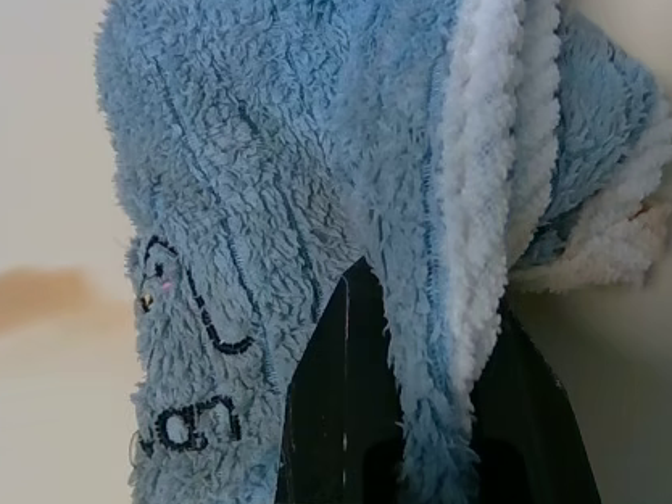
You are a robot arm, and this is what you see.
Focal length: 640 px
If I'm looking through this camera, how far away is the spot at (498,108)?
Roughly 9.6 cm
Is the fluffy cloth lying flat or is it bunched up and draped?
It is bunched up and draped, with folds along its white edge.
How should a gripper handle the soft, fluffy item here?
Pinch a fold of the fabric firmly and lift slowly so that it doesn't slip or snag.
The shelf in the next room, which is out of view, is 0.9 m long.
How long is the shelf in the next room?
0.9 m
Let me know the depth of the spot at (669,256).
Roughly 12.6 cm
Which of the spot at (31,306) and the spot at (310,413) is the camera farther from?
The spot at (31,306)
how far is the spot at (669,256) from the spot at (31,306) in real life
Roughly 15.1 cm
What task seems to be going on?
Picking up or moving a cloth
